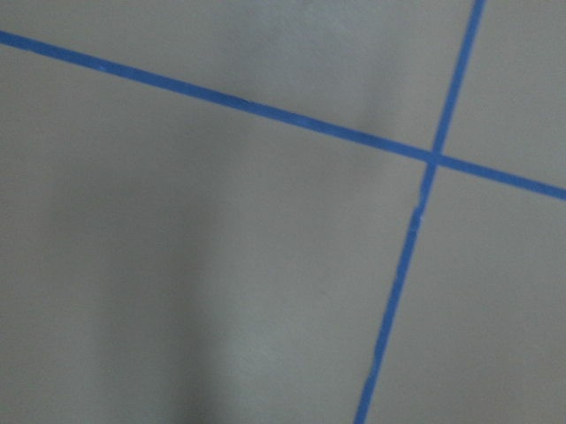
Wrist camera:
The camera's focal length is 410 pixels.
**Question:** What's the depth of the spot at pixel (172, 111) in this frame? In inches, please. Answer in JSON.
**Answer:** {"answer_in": 13.3}

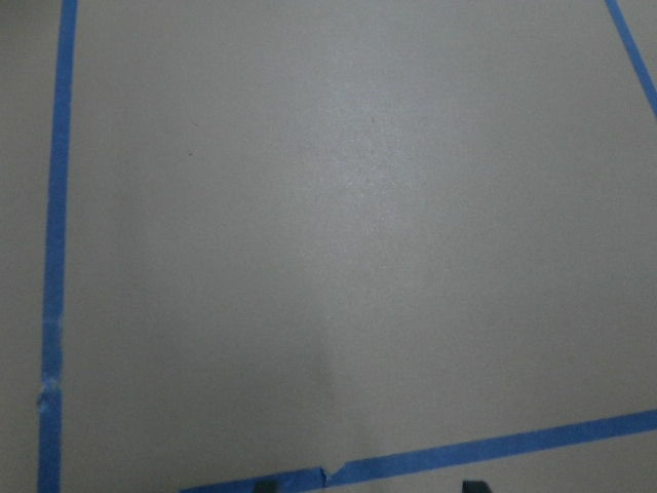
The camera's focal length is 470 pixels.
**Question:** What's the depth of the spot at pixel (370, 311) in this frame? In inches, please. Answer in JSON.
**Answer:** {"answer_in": 10.4}

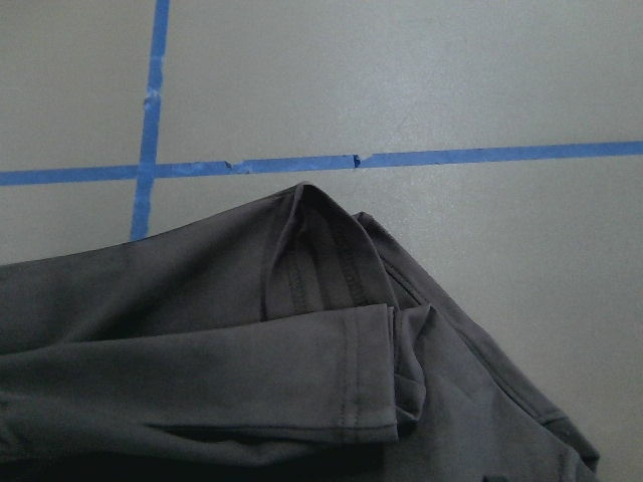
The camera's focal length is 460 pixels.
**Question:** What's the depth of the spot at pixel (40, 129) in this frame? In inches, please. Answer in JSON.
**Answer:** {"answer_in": 11.4}

